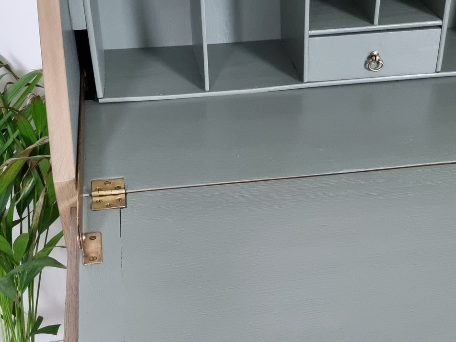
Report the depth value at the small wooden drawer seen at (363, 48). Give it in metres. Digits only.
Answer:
1.31
